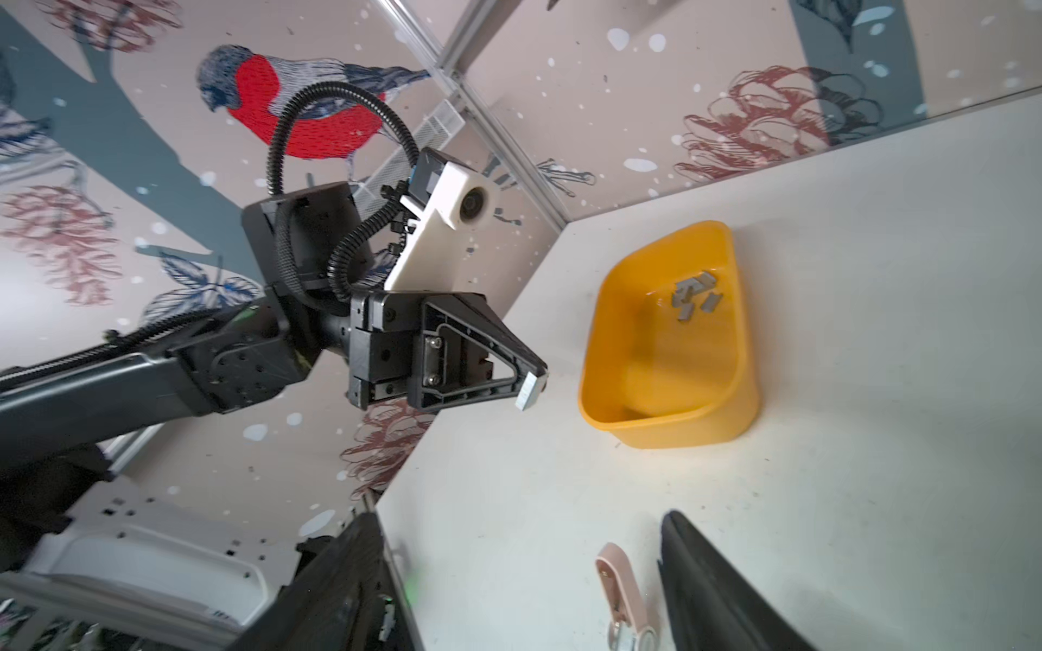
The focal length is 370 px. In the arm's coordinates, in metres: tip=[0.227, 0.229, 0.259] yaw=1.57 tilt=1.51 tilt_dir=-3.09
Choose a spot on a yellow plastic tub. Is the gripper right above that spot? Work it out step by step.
Yellow plastic tub: at (667, 389)
Where the gripper would land: below the image
Gap right in the image ≈ 0.016 m
Gap up in the image ≈ 0.244 m
Image right, in the arm's axes = (cos(yaw), sin(yaw)) = (cos(1.57), sin(1.57)) = (0.001, 1.000)
Image up, in the arm's axes = (-sin(yaw), cos(yaw)) = (-1.000, 0.001)
Move = gap right × image right + gap up × image up = 0.016 × (0.001, 1.000) + 0.244 × (-1.000, 0.001) = (-0.244, 0.016) m
Target = tip + move = (0.227, 0.229) + (-0.244, 0.016) = (-0.017, 0.245) m
Length of the move = √((-0.244)² + 0.016²) = 0.245 m
Lined up (within 0.02 m)? 0.245 ≥ 0.02, so no
